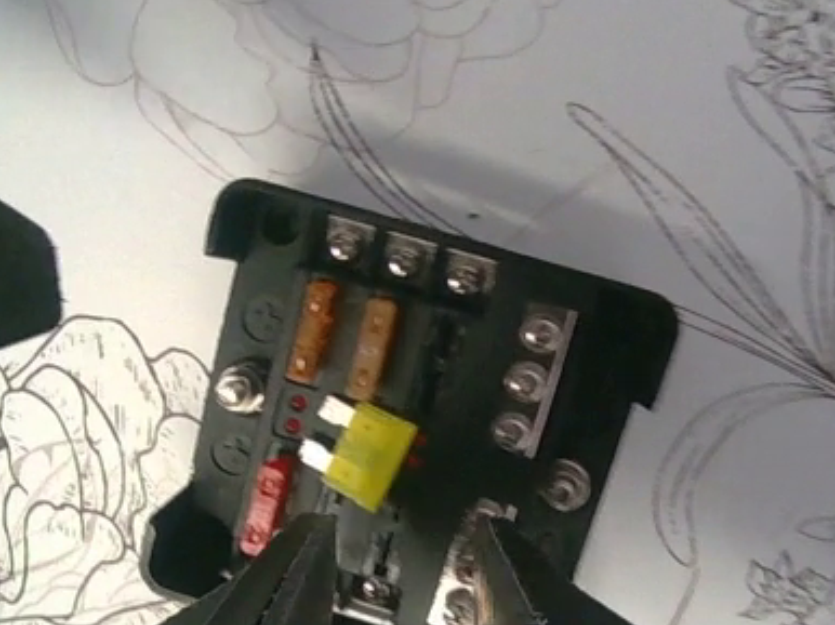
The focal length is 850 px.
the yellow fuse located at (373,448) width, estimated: 0.013 m
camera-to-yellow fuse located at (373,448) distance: 0.165 m
